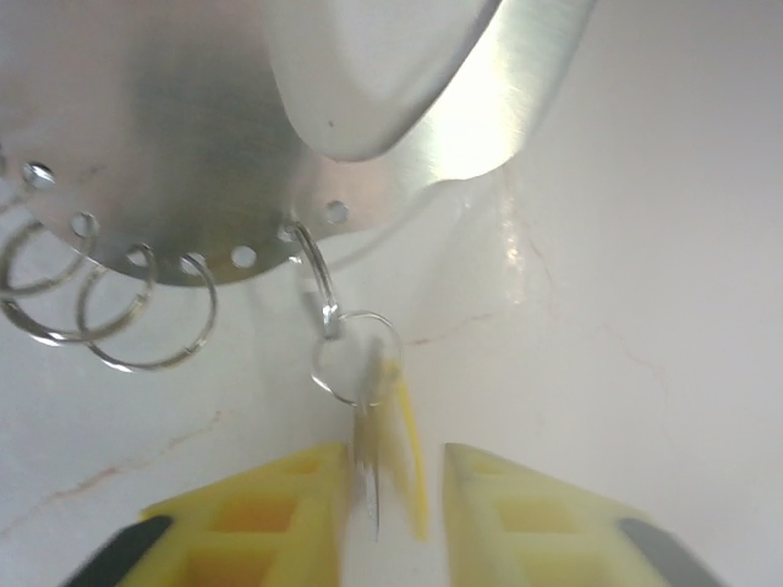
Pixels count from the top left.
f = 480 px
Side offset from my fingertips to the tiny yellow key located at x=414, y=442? Right by 0.5 centimeters
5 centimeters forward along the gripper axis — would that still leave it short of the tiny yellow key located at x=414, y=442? Nope
